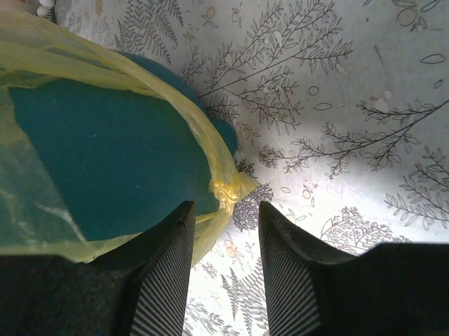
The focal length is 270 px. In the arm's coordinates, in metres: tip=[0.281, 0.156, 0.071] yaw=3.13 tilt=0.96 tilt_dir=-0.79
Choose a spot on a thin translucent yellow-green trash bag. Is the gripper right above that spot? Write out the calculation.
Thin translucent yellow-green trash bag: pixel (39, 52)
Where the gripper would land: (288, 181)
Offset right in the picture ≈ -0.051 m
Offset up in the picture ≈ 0.078 m
Picture right, in the arm's axes = (cos(yaw), sin(yaw)) = (cos(3.13), sin(3.13)) = (-1.000, 0.012)
Picture up, in the arm's axes = (-sin(yaw), cos(yaw)) = (-0.012, -1.000)
Move = offset right * picture right + offset up * picture up = -0.051 * (-1.000, 0.012) + 0.078 * (-0.012, -1.000) = (0.050, -0.079) m
Target = tip + move = (0.281, 0.156) + (0.050, -0.079) = (0.331, 0.077) m
Distance to move = sqrt(0.050^2 + (-0.079)^2) = 0.093 m
Lined up (within 0.02 m)? 0.093 >= 0.02, so no
